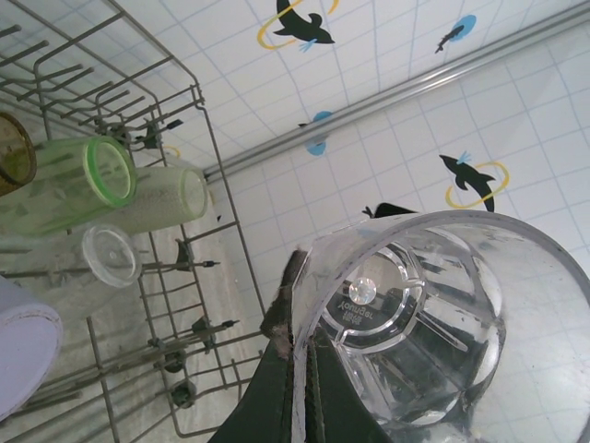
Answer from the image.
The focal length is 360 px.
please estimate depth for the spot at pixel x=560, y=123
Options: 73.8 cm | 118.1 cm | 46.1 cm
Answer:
73.8 cm
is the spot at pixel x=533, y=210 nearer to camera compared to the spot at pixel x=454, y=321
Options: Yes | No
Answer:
No
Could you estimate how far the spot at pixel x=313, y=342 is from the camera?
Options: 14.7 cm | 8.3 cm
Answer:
8.3 cm
